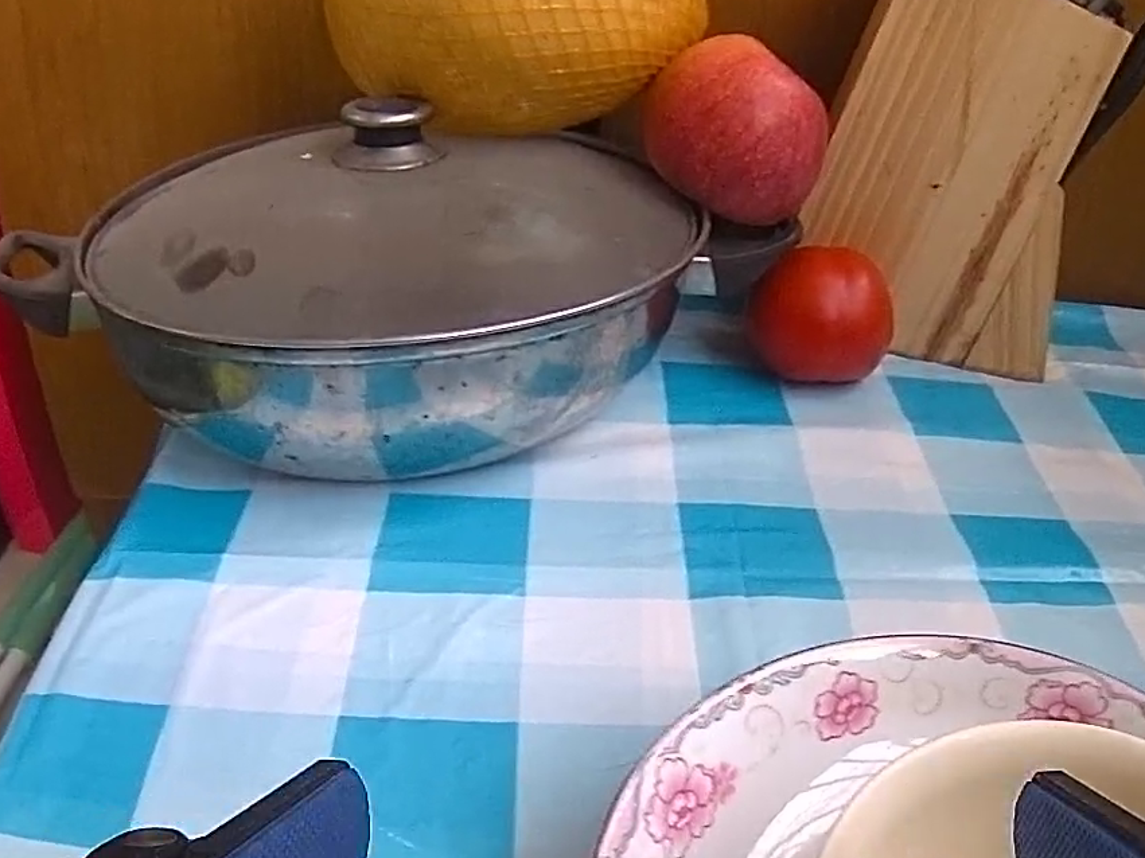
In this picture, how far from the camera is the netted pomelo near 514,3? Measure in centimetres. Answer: 33.8 centimetres
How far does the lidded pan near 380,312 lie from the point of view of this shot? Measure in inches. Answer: 12.1 inches
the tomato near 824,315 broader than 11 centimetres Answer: Nope
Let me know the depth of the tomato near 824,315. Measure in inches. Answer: 17.4 inches
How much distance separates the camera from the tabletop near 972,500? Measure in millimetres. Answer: 416 millimetres
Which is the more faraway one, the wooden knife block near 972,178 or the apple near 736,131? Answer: The wooden knife block
